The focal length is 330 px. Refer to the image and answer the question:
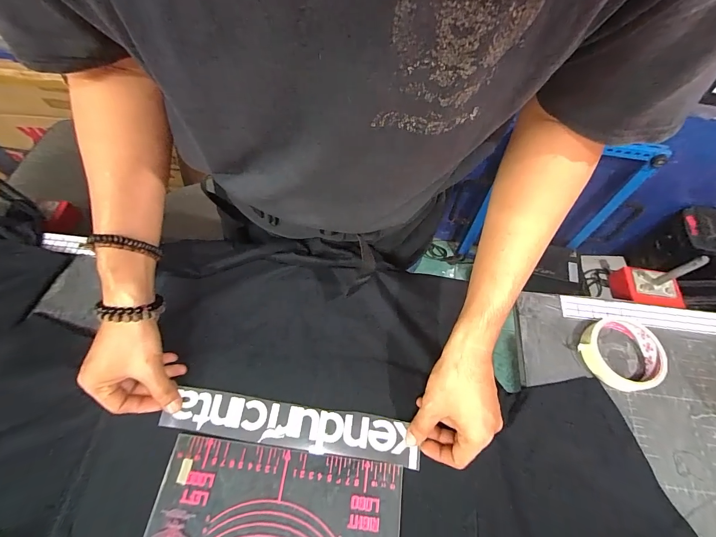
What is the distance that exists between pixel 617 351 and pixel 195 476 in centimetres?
54.6

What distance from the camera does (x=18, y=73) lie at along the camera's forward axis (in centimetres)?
103.9

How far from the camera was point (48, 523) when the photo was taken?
0.35m

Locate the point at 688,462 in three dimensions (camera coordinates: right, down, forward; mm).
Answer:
(386, 227, 389)

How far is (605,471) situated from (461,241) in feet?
3.71

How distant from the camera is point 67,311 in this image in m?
0.46

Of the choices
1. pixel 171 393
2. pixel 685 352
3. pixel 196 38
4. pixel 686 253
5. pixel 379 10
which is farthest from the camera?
pixel 686 253

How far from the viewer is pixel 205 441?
1.255 ft

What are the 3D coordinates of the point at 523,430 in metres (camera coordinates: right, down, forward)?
(0.196, 0.192, 0.394)

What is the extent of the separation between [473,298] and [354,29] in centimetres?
25.7

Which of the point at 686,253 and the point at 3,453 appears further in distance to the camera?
the point at 686,253

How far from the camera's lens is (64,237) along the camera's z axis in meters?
0.52

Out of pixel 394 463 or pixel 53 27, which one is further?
pixel 394 463

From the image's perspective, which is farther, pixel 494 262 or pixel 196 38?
pixel 494 262

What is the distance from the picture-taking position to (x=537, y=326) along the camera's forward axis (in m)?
0.46

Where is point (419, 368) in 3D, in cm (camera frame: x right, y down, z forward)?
(7.8, 12.7, 42.3)

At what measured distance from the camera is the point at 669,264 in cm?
117.0

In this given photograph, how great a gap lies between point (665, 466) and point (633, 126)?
39.3cm

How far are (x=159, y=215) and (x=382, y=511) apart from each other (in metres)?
0.41

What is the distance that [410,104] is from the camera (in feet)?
0.66

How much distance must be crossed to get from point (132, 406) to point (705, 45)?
0.57 m

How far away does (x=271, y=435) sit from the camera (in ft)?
1.27

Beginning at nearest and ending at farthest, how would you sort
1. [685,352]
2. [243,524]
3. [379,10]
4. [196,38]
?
1. [379,10]
2. [196,38]
3. [243,524]
4. [685,352]
